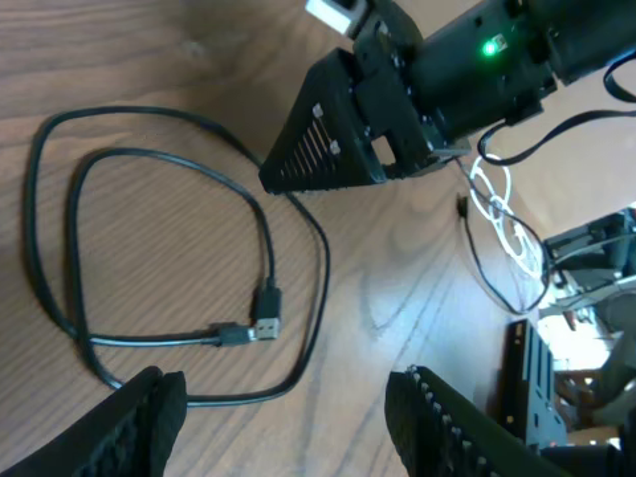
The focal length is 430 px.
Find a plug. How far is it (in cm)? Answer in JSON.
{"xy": [268, 296], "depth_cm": 27.1}
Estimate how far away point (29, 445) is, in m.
0.17
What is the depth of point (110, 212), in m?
0.23
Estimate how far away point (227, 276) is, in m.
0.27
